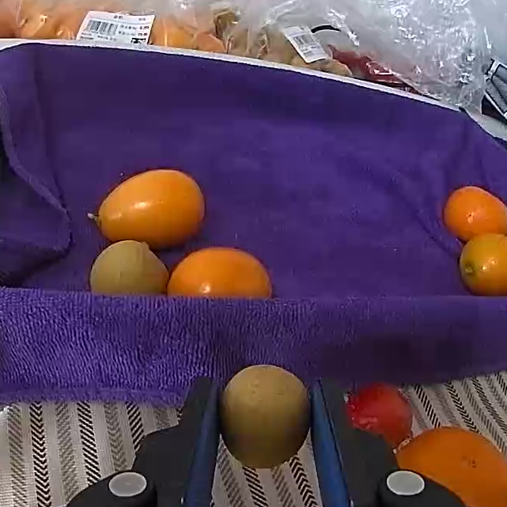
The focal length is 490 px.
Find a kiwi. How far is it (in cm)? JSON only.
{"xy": [127, 270], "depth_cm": 15.3}
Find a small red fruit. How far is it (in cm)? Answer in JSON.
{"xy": [378, 409], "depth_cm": 15.0}
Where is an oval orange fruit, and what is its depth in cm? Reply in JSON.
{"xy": [153, 207], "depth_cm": 18.0}
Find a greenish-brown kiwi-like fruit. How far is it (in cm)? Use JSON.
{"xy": [262, 409], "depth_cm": 10.8}
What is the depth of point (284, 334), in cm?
14.9
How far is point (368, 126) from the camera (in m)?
0.33
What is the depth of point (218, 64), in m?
0.29
